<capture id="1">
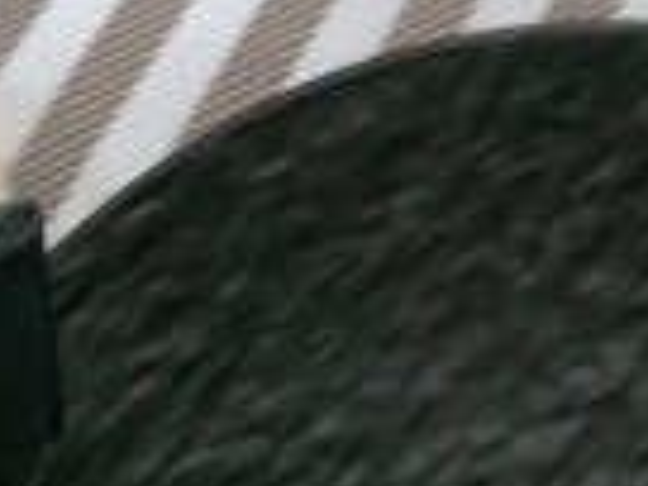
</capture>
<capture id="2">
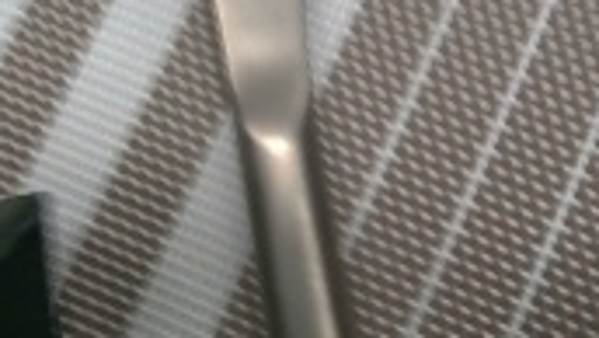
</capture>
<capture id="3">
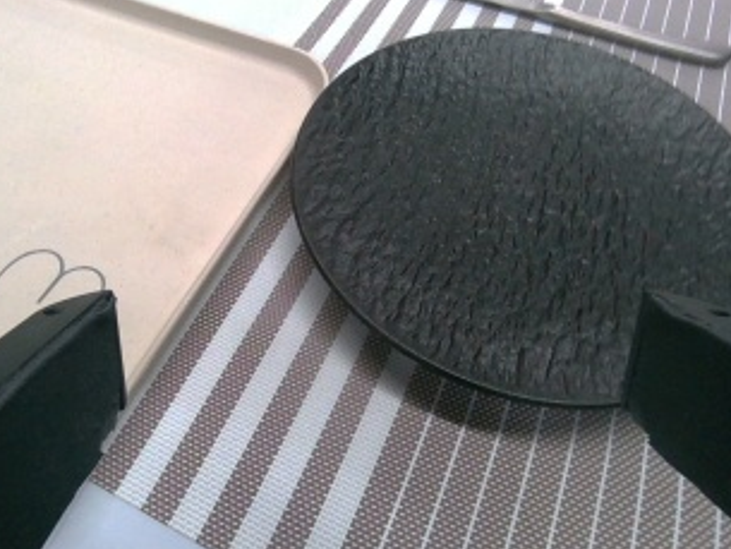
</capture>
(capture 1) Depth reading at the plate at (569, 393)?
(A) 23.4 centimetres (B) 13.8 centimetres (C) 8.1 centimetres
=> B
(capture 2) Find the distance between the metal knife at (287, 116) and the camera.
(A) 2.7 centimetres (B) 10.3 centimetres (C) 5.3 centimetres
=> B
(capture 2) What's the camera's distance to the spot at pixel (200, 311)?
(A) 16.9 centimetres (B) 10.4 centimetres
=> B
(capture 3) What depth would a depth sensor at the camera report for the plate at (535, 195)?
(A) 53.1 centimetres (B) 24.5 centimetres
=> B
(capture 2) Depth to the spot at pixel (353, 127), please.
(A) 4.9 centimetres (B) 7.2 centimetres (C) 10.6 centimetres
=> C
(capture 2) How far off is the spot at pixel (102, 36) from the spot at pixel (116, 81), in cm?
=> 0.7 centimetres.
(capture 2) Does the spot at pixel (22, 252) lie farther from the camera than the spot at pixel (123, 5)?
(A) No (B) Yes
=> A
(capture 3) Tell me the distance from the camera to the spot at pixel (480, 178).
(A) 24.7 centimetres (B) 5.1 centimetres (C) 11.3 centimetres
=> A
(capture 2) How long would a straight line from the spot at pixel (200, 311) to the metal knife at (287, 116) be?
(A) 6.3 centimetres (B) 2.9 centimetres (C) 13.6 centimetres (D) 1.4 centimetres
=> B
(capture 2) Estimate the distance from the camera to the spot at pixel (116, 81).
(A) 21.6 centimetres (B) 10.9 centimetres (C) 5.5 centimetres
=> B
